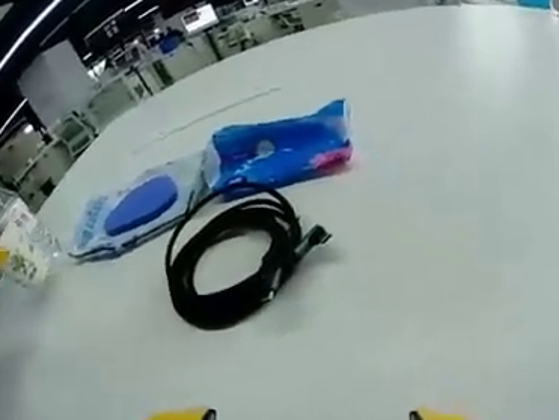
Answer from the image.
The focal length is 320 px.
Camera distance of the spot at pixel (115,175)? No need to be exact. 53 centimetres
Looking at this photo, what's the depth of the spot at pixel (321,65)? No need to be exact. 52 centimetres
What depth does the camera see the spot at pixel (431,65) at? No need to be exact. 38 centimetres
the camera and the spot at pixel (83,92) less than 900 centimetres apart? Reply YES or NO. YES
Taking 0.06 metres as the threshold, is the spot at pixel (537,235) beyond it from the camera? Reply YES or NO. YES
